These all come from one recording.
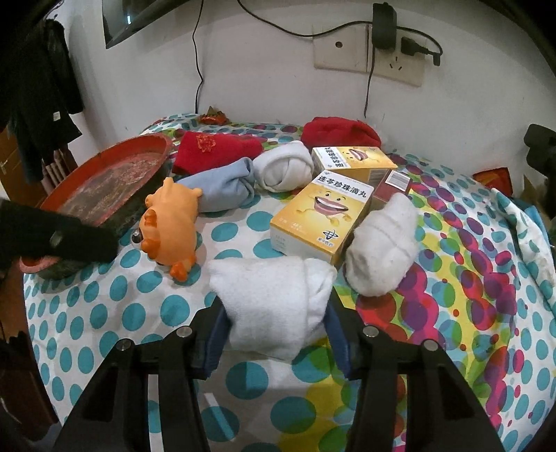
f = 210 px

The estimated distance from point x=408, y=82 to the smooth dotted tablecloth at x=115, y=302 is 42.9 cm.
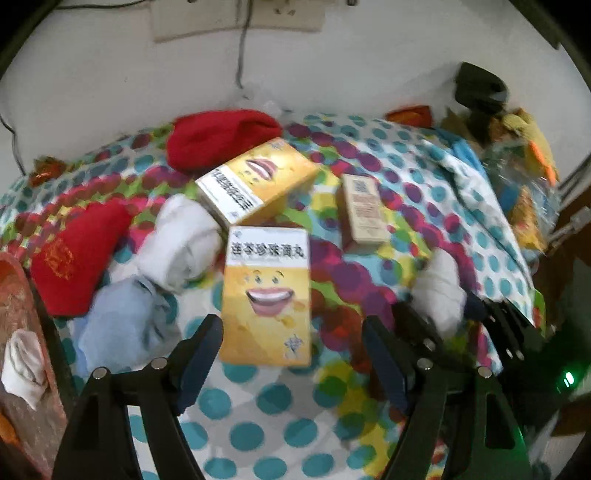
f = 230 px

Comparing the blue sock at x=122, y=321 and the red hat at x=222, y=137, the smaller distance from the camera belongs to the blue sock.
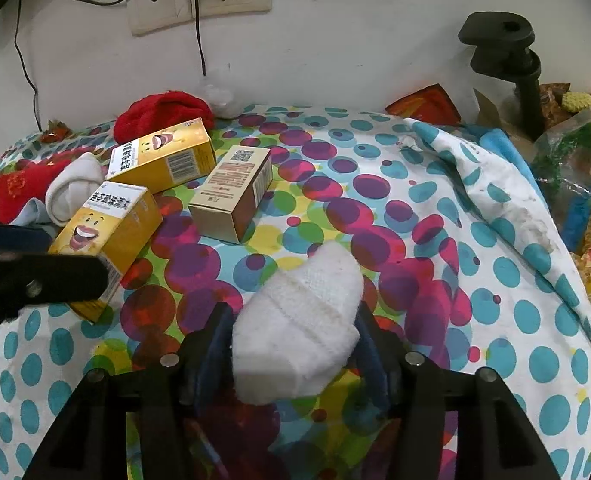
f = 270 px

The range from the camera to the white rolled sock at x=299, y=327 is 8.8 cm.
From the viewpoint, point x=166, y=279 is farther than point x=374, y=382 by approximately 6.1 cm.
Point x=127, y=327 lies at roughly 11.7 cm from the camera.
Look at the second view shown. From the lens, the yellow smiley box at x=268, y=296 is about 12.8 cm away.
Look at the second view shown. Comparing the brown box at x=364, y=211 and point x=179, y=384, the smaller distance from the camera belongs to point x=179, y=384.
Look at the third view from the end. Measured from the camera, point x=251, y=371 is 10.6 cm away.
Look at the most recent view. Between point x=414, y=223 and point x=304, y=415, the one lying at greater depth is point x=414, y=223.
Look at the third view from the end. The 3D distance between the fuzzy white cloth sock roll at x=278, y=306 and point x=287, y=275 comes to 1.5 cm.
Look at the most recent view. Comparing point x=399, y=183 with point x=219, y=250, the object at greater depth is point x=399, y=183.
